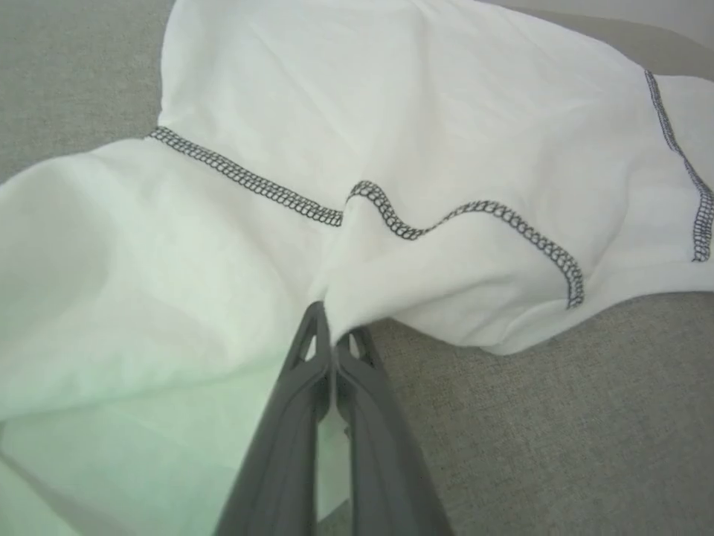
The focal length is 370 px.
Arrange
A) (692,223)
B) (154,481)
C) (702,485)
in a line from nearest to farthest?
1. (154,481)
2. (702,485)
3. (692,223)

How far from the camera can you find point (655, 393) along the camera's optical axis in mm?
144

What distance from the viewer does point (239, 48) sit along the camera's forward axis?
196 mm

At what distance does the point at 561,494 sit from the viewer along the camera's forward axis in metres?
0.12

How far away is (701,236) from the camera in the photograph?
0.561 ft

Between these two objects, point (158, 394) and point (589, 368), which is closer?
point (158, 394)

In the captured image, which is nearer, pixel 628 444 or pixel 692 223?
pixel 628 444

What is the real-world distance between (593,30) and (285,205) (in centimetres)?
37.2

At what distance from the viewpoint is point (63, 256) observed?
0.11m

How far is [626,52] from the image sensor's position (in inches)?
12.65

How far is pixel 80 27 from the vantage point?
0.21 m

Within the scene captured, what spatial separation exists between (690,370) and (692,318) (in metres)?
0.03

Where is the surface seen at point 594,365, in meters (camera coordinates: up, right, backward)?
(-0.037, 0.091, -0.143)

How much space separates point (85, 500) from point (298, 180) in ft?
0.41

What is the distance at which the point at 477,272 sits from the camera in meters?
0.11

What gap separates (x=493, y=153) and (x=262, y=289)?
0.441ft

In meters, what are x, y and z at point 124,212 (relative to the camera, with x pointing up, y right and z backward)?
(0.019, -0.079, -0.121)

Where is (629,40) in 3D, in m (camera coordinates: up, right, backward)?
(0.217, 0.260, -0.338)

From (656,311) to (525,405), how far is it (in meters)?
0.08

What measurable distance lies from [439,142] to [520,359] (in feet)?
0.36

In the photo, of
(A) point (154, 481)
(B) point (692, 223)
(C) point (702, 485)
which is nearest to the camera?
(A) point (154, 481)

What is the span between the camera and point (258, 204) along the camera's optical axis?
14.4 centimetres

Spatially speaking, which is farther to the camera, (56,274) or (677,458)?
(677,458)
